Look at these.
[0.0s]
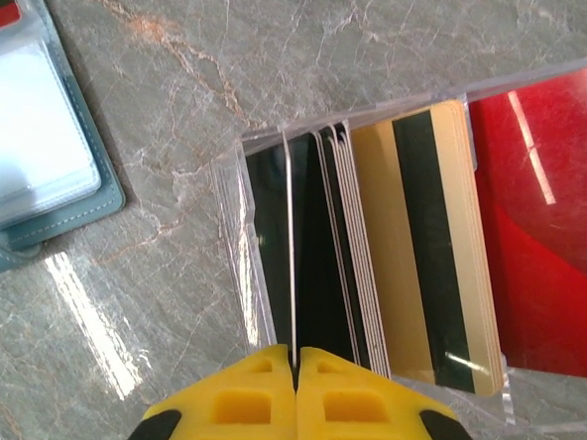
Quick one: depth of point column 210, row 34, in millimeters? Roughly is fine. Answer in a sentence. The camera is separated from point column 210, row 34 by 162 mm.
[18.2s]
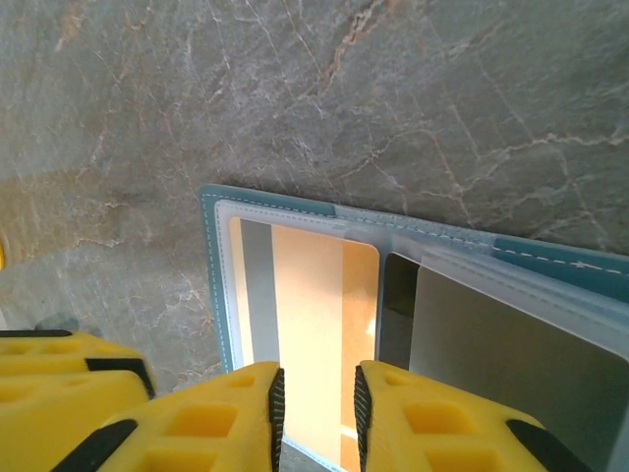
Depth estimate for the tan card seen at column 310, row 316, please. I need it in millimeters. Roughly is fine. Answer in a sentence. Seen from the camera, the tan card seen at column 310, row 316 lies at a depth of 123 mm.
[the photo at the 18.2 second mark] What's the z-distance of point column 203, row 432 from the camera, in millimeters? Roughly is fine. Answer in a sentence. The z-distance from the camera to point column 203, row 432 is 72 mm.
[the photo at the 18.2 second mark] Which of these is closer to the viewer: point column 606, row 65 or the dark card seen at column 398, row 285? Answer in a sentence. Of point column 606, row 65 and the dark card seen at column 398, row 285, the shallower in depth is point column 606, row 65.
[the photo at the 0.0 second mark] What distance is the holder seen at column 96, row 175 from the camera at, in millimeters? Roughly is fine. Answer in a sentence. Along the camera's viewing axis, the holder seen at column 96, row 175 is 157 mm out.
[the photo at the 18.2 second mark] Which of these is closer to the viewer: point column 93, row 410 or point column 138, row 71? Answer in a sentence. In the comparison between point column 93, row 410 and point column 138, row 71, the closer to the camera is point column 93, row 410.
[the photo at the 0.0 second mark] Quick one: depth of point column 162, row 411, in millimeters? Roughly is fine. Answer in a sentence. The z-distance from the camera to point column 162, row 411 is 64 mm.
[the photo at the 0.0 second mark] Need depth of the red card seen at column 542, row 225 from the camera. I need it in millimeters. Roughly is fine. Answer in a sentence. The camera's distance to the red card seen at column 542, row 225 comes out to 106 mm.
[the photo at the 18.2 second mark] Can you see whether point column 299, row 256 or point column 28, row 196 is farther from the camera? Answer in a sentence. Between point column 299, row 256 and point column 28, row 196, the greater distance from the camera belongs to point column 28, row 196.
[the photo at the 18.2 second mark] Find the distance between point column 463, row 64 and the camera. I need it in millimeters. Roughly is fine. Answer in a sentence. From the lens, point column 463, row 64 is about 82 mm away.
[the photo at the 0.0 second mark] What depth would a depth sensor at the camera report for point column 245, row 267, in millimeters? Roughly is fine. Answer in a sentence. Measured from the camera, point column 245, row 267 is 167 mm away.
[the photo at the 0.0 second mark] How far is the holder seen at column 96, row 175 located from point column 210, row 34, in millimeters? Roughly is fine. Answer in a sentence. From the holder seen at column 96, row 175 to point column 210, row 34 it is 75 mm.
